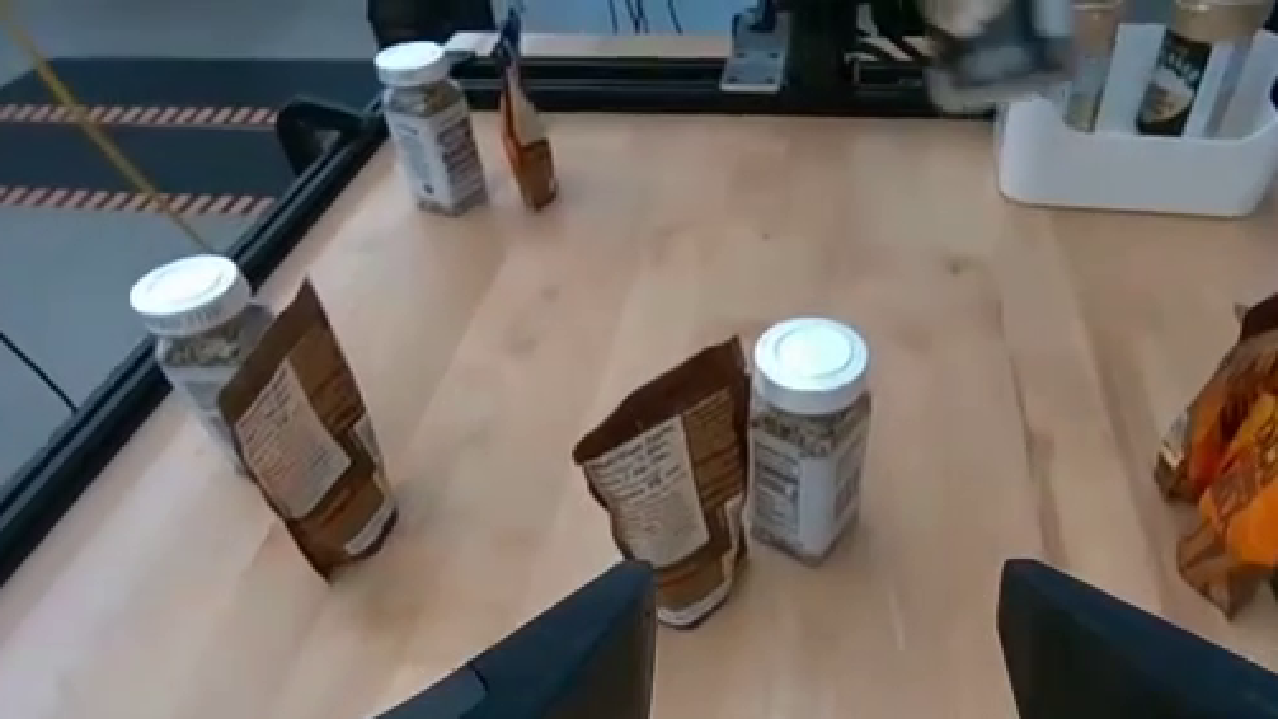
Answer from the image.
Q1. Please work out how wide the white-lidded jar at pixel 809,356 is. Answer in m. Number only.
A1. 0.047

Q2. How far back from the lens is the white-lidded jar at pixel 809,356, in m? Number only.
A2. 0.316

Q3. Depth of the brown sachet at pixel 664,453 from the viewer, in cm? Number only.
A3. 30.3

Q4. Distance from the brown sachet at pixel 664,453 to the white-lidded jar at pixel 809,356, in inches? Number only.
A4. 2.6

